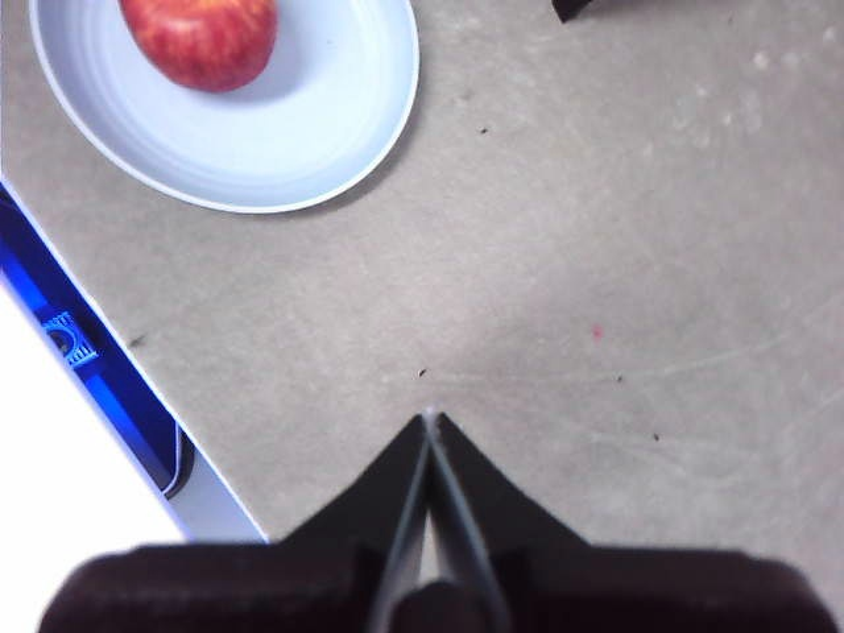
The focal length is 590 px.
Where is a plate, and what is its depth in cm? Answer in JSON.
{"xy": [310, 119], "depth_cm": 35.6}
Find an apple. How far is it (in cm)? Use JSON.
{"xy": [201, 40], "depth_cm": 27.7}
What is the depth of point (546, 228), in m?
0.411
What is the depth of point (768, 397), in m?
0.474
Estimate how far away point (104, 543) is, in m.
0.337
